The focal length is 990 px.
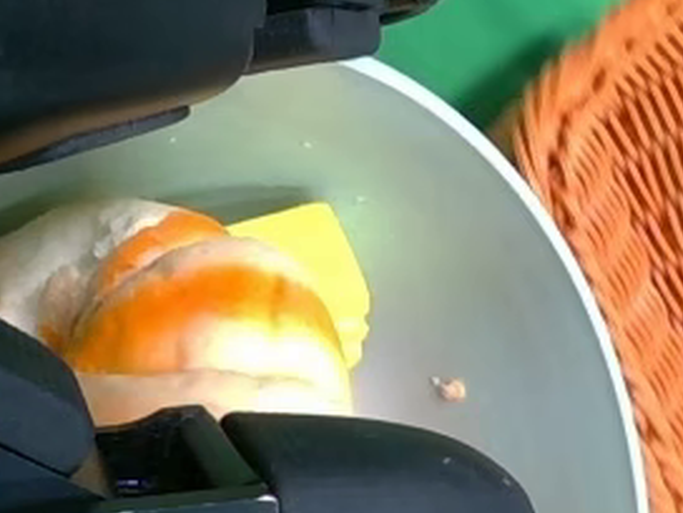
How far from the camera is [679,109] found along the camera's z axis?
378mm

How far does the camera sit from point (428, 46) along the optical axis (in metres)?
0.340

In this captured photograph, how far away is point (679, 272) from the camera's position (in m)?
0.406

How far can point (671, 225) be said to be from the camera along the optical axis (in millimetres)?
398
